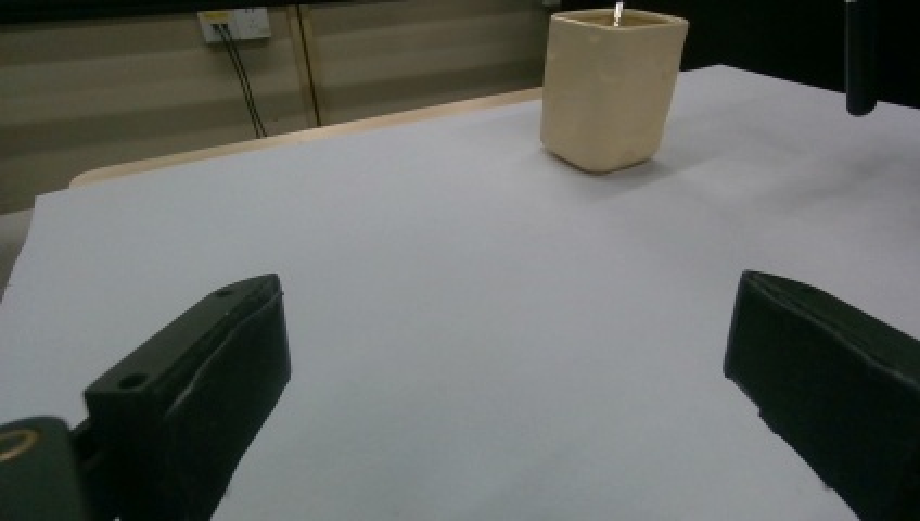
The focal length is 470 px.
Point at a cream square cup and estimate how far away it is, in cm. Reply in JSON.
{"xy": [610, 64], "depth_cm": 32.2}
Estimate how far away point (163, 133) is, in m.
1.289
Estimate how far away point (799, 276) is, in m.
0.269
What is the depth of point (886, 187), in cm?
35.7
